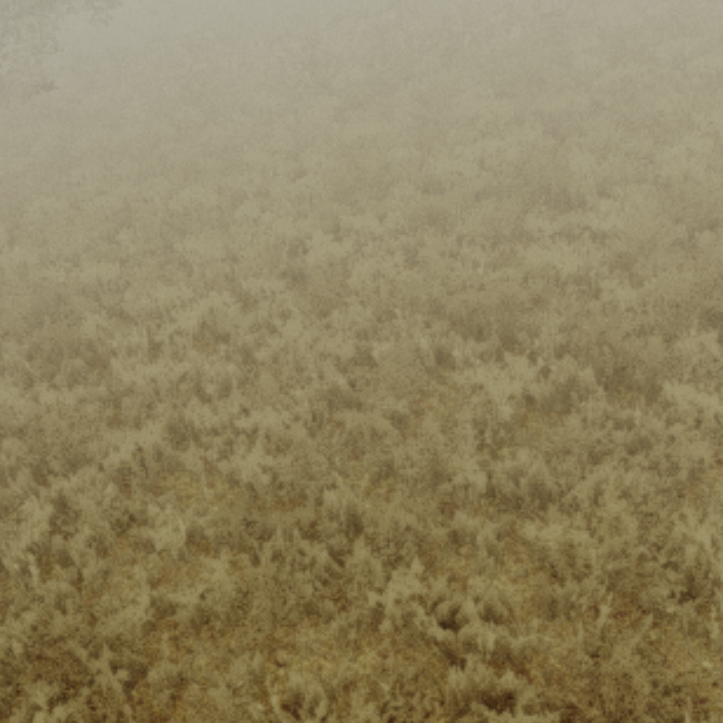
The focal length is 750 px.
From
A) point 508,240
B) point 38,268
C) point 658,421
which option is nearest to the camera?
point 658,421

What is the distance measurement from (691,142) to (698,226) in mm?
1300

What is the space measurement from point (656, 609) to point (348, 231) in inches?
233

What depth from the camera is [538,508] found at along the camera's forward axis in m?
5.59

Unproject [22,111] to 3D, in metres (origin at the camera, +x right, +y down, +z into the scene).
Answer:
(-8.11, -5.99, 16.91)

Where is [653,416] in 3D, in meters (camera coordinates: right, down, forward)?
(2.07, 0.42, 6.04)

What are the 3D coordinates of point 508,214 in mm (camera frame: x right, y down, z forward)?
(1481, -1559, 8553)

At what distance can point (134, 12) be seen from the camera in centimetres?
2586

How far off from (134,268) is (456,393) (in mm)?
4539

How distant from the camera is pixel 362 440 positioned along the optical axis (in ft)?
20.3

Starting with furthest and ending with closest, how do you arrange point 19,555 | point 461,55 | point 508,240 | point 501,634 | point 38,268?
point 461,55
point 38,268
point 508,240
point 19,555
point 501,634

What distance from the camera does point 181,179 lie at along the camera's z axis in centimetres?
1105

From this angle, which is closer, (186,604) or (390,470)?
(186,604)

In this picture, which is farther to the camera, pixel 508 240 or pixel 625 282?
pixel 508 240

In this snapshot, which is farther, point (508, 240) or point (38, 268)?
point (38, 268)

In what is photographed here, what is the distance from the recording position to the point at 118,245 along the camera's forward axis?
1058 cm

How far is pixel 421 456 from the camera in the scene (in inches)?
222

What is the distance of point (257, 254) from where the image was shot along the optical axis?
8454 millimetres

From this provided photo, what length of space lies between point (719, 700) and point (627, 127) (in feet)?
27.7

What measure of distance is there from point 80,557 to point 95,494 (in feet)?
1.61

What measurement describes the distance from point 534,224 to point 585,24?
8.53 meters

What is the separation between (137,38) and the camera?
22024mm

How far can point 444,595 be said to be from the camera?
4.87m
